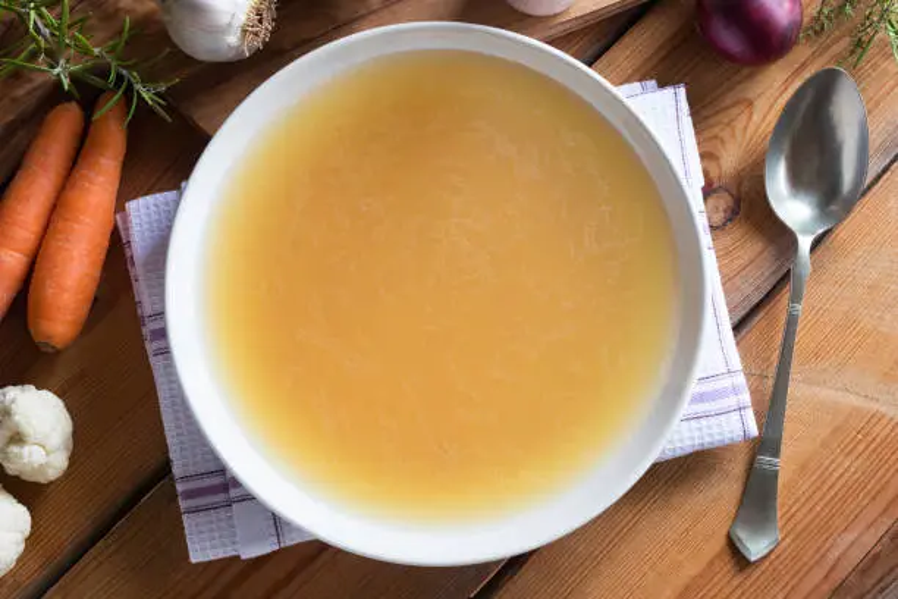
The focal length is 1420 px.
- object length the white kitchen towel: 243 millimetres
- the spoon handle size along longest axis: 141 millimetres
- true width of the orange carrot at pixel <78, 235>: 26 millimetres
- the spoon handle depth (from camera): 617 millimetres
